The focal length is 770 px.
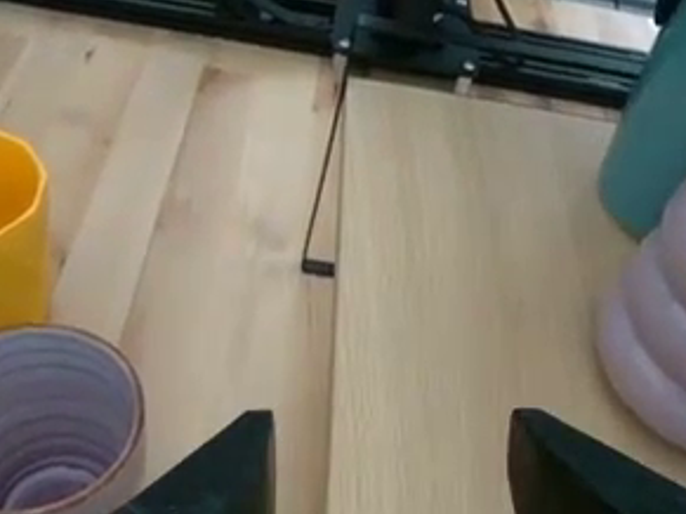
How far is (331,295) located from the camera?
483mm

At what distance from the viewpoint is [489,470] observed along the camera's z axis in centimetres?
25.1

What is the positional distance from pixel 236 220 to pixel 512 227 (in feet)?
0.756

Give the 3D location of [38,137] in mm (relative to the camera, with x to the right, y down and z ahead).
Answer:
(-211, -82, 536)

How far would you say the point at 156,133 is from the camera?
22.10 inches

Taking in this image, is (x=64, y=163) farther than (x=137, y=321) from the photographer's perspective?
Yes

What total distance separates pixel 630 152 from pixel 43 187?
0.887ft

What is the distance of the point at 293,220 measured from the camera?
20.67 inches

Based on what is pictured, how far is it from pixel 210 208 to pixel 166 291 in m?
0.078

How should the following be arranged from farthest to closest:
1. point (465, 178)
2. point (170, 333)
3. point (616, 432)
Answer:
point (170, 333), point (465, 178), point (616, 432)

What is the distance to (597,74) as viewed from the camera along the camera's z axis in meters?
0.702

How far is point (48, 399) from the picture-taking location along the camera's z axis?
331 mm

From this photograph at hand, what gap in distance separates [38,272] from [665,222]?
11.80 inches

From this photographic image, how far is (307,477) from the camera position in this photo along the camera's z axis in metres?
0.395

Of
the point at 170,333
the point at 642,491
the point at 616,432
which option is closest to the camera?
the point at 642,491

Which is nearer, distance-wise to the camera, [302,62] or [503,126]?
[503,126]

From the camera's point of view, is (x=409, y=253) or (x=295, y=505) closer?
(x=409, y=253)

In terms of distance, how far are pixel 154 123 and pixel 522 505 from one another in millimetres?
511

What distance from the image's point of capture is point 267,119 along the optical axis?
595mm

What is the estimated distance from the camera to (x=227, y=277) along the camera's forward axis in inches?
18.89

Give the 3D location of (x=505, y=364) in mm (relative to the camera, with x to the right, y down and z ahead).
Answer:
(60, 40, 283)

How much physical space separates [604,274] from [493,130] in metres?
0.098

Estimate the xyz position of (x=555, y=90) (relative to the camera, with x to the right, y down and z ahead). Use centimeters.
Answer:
(18.4, -14.4, 68.4)
